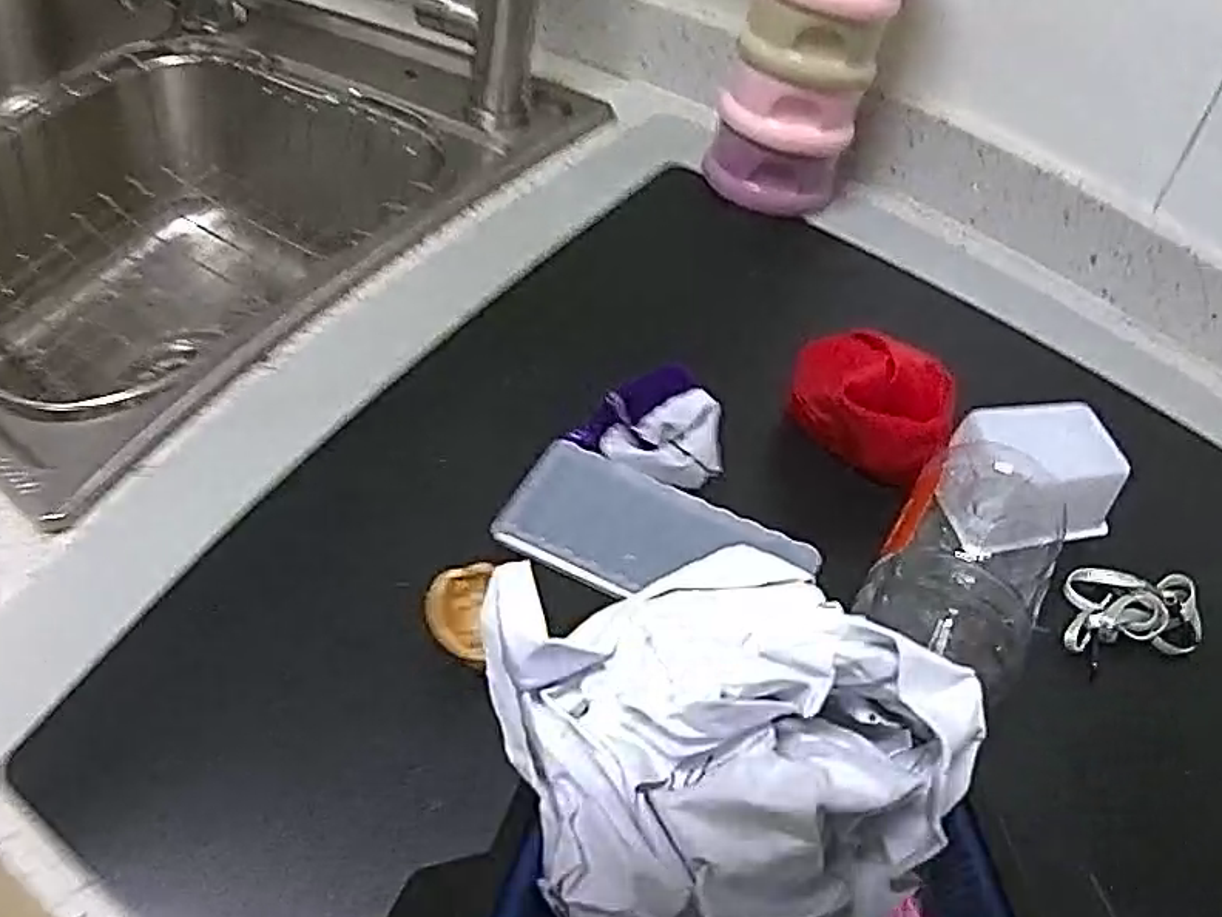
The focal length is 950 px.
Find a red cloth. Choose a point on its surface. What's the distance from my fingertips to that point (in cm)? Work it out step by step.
Where the fingertips would meet: pixel (738, 799), depth ≈ 13.1 cm
Red cloth: pixel (875, 395), depth ≈ 35.1 cm
Ahead = object depth − fingertip depth = 35.1 − 13.1 = 22.0 cm
Right of the fingertips ≈ 5.1 cm
Down from the fingertips ≈ -9.3 cm
Straight-line distance = √(ahead² + right² + down²) = √(22.0² + 5.1² + (-9.3)²) = 24.4 cm
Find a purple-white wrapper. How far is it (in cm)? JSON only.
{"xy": [667, 426], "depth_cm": 33.8}
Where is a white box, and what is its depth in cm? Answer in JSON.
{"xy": [1056, 456], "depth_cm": 36.8}
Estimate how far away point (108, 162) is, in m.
0.523
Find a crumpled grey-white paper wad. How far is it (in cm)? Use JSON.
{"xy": [729, 758], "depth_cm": 10.4}
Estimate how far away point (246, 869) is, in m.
0.239
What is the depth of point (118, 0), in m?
0.588
